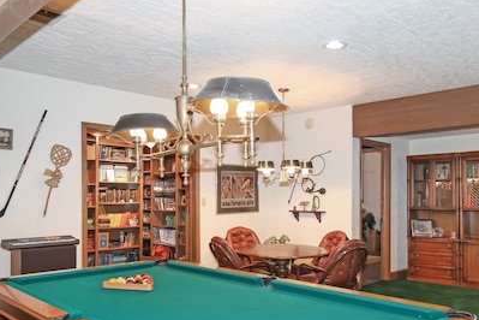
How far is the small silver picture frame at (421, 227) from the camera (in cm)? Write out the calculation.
Opposite edges: (409, 228), (434, 228)
True span ≈ 40.1 cm
Span in pixels = 434 − 409 = 25 px
Focal length ≈ 430 px
Depth = focal length × true span / span in pixels = 430 × 40.1 / 25 = 689.7 cm
